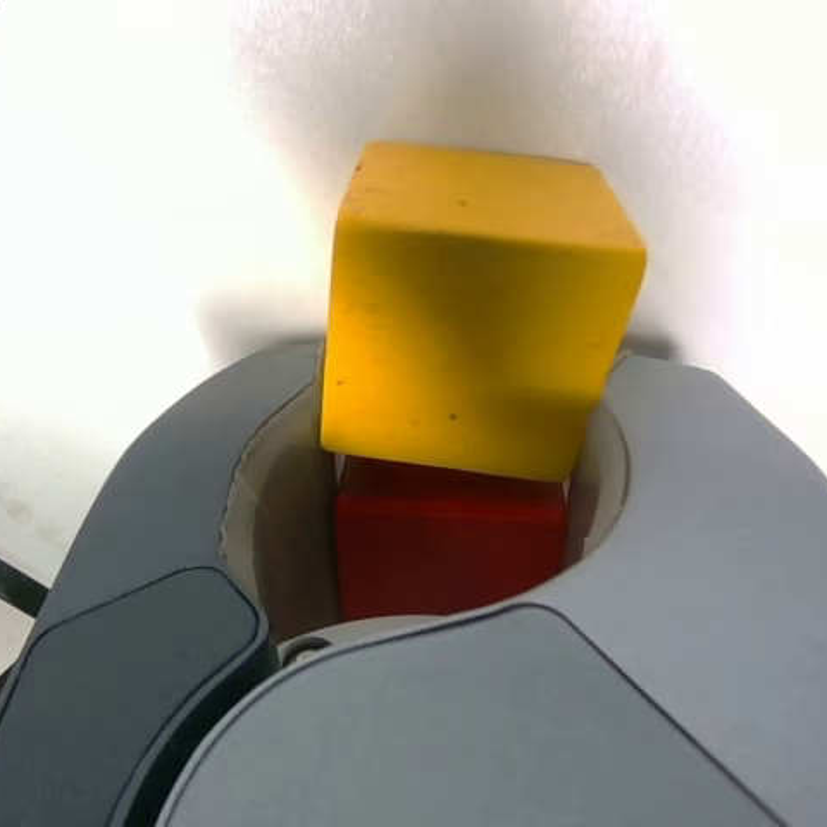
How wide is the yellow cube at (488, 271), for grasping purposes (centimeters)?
4.0 cm
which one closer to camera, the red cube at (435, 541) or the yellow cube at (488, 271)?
the yellow cube
